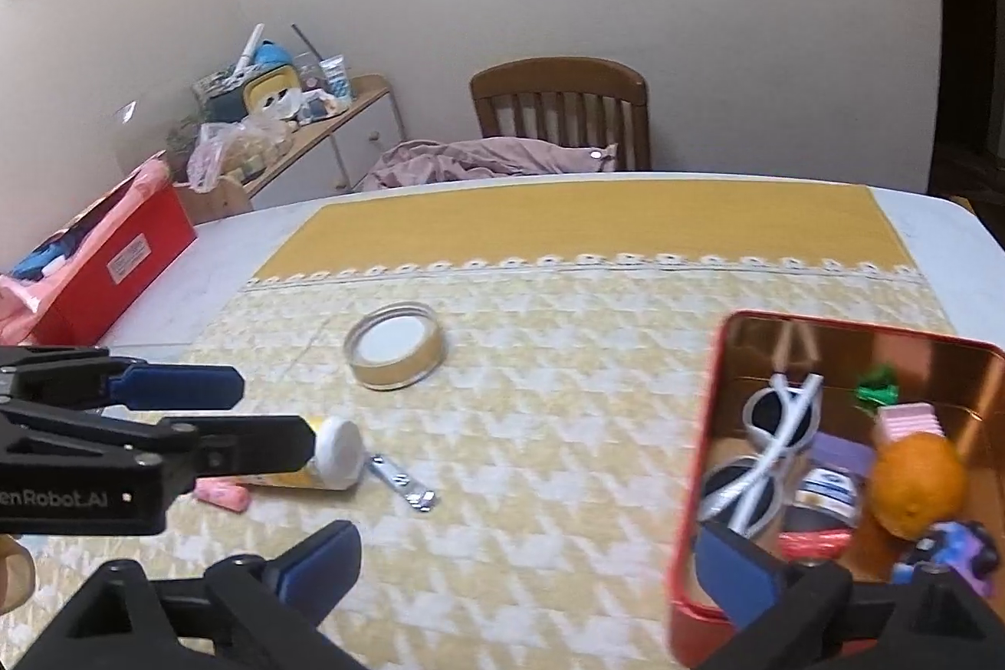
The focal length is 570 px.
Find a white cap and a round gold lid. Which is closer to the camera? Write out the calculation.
White cap: pixel (335, 454), depth ~ 31.9 cm
Round gold lid: pixel (392, 345), depth ~ 41.3 cm
Depths: 31.9 < 41.3
Closer to the camera: white cap
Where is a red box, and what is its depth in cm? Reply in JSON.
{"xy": [113, 264], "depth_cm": 61.4}
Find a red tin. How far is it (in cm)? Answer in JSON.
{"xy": [999, 435], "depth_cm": 24.7}
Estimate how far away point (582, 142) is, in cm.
114.4
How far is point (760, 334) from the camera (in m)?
0.309
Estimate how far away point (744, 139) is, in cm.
113.0
